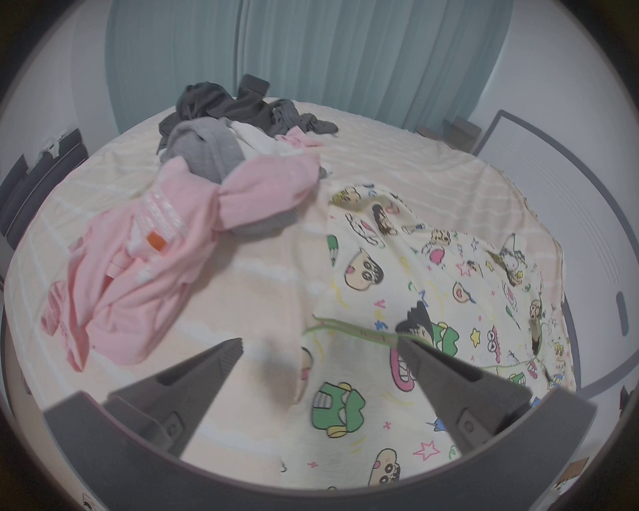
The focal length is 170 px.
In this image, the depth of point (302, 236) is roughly 20.2 cm.
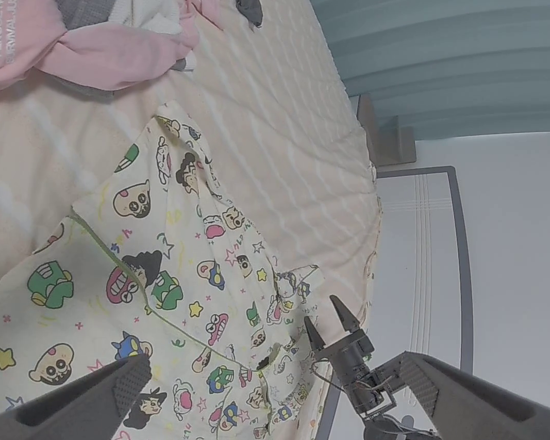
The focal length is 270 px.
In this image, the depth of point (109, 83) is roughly 22.2 cm.
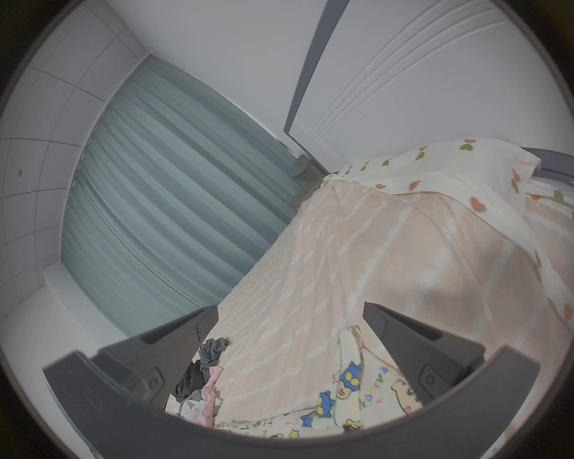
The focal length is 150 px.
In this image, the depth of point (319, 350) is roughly 24.2 cm.
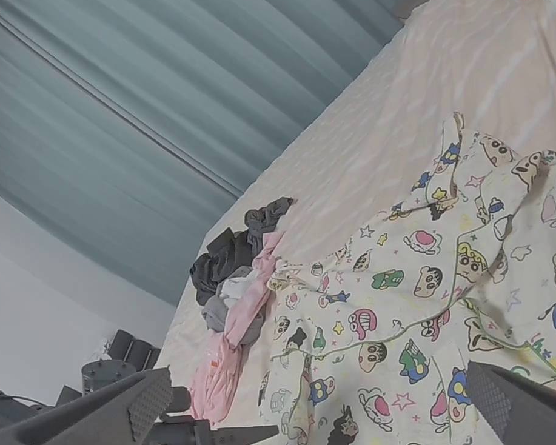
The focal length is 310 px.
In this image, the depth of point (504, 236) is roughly 28.9 cm.
